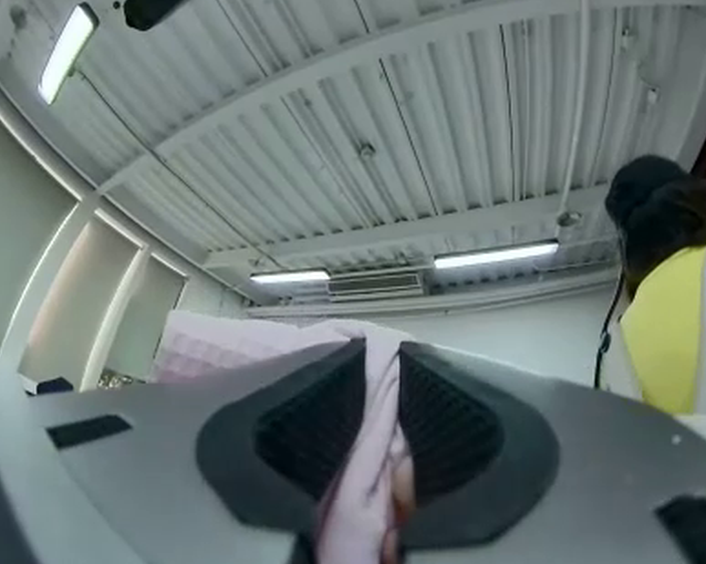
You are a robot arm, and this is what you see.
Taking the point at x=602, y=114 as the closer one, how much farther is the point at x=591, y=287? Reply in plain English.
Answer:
1.61 m.
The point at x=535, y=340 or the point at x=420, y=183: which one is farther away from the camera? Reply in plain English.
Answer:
The point at x=535, y=340, I'd say.
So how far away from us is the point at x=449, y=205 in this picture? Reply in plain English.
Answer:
2.35 m or so.
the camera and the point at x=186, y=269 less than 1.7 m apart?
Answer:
Nope
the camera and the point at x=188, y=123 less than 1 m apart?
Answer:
Nope
